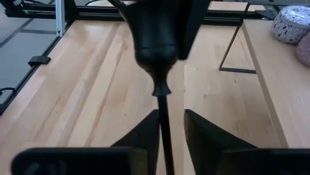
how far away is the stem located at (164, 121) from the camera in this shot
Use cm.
8.9 cm
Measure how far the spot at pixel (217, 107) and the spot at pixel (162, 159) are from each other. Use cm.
17.0 cm
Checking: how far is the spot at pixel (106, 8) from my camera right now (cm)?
61.7 cm
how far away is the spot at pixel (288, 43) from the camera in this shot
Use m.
0.267 m
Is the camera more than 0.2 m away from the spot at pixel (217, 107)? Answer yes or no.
yes
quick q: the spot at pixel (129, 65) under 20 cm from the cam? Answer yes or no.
no
